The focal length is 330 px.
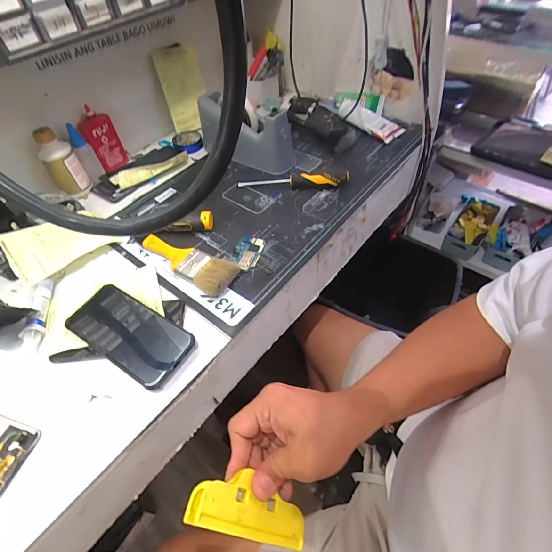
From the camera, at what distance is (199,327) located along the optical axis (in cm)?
43.6

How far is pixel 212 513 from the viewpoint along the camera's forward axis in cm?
25.3

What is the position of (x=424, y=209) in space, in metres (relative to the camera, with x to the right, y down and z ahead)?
(0.528, -0.236, 1.191)

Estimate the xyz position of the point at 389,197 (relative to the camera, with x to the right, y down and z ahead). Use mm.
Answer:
(219, -151, 644)

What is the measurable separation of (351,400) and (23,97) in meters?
0.68

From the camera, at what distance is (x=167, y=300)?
0.46 m

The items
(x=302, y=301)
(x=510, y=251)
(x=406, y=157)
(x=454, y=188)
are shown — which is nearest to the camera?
(x=302, y=301)

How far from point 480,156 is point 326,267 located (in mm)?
729

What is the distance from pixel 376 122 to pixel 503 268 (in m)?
0.65

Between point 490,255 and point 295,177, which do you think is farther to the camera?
point 490,255

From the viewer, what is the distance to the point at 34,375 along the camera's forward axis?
1.321 feet

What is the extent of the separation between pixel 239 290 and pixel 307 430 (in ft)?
0.76

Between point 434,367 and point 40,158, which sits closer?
point 434,367

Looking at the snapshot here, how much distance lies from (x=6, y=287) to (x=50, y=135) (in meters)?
0.27

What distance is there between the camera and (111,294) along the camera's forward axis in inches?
17.79

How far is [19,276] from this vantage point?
1.615 ft

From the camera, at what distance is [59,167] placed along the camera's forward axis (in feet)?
1.95

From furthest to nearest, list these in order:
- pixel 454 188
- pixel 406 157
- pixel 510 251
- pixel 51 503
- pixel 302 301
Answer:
pixel 454 188, pixel 510 251, pixel 406 157, pixel 302 301, pixel 51 503

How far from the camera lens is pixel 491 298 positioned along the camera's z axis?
368mm

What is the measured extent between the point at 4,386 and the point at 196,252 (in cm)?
28.3

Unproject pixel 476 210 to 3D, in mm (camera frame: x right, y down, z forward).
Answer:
(674, -221, 1123)

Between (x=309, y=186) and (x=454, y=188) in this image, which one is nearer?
(x=309, y=186)

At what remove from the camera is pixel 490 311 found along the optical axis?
368 millimetres
